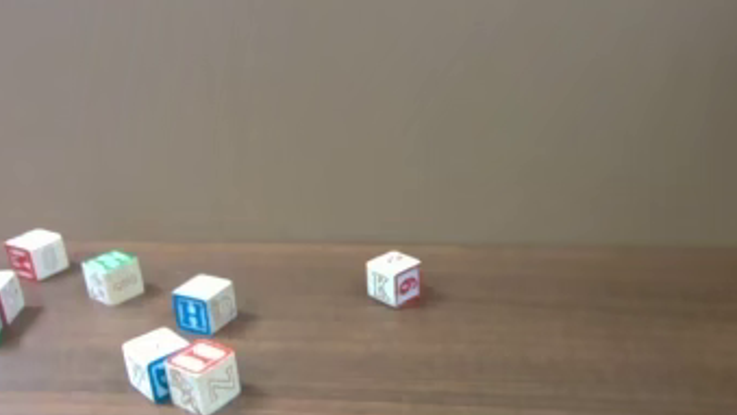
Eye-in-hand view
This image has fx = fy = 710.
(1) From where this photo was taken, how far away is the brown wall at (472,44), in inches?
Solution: 22.6 inches
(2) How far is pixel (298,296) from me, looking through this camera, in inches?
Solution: 21.9 inches
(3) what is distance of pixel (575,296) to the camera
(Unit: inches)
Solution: 20.9 inches
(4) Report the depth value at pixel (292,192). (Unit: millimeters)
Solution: 649 millimeters
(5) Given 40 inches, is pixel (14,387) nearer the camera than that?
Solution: yes
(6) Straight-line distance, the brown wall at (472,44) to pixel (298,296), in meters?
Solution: 0.244 meters
